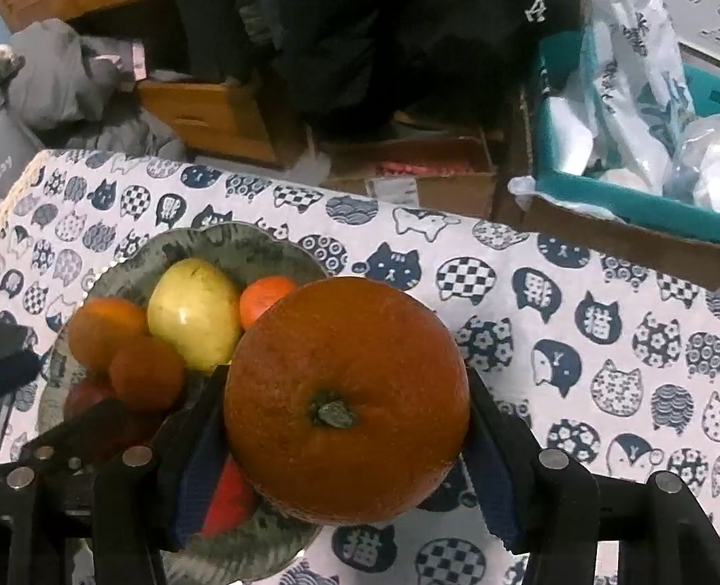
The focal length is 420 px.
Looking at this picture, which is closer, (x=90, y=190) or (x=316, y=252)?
(x=316, y=252)

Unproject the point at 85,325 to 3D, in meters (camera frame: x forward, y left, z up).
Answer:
(0.235, 0.181, -0.024)

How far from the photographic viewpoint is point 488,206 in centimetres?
61.9

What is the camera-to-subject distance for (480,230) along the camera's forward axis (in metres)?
0.287

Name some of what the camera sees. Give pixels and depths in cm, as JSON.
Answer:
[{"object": "plate", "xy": [241, 559], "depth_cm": 21.9}]

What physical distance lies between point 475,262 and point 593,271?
0.283 ft

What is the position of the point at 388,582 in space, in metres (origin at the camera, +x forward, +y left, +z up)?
(0.189, -0.017, -0.159)

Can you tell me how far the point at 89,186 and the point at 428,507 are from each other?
439 mm

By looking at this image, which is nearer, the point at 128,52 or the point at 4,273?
the point at 4,273

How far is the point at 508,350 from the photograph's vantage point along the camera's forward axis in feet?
0.786

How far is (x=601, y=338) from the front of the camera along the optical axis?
0.247m

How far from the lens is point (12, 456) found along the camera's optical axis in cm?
25.7

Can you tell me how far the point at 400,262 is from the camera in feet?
0.957

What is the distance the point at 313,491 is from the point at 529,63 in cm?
51.2

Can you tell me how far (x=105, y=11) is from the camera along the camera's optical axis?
2.073 feet

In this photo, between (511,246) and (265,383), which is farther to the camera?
(511,246)

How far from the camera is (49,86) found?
0.523m

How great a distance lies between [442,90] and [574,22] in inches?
8.77
